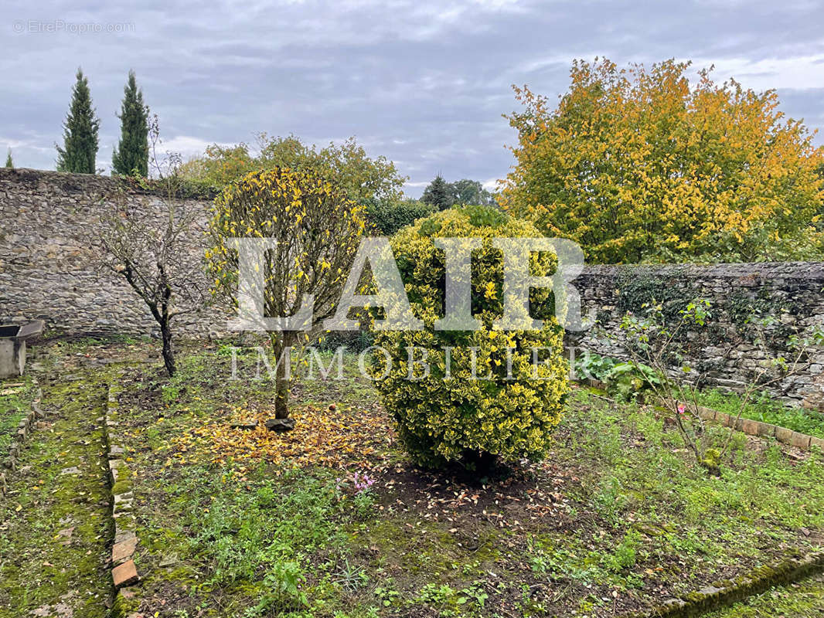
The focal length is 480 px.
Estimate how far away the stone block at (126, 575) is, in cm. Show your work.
Edges: (112, 577), (136, 570)
Real size: about 14.8 cm
Size in pixels = sqrt((136 - 112)^2 + (577 - 570)^2) = 25 px
Distance = focal length * real size / size in pixels = 480 * 14.8 / 25 = 284.2 cm
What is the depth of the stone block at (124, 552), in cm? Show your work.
Edges: (112, 551), (137, 542)
Real size: about 16.9 cm
Size in pixels = sqrt((137 - 112)^2 + (551 - 542)^2) = 27 px
Distance = focal length * real size / size in pixels = 480 * 16.9 / 27 = 300.4 cm
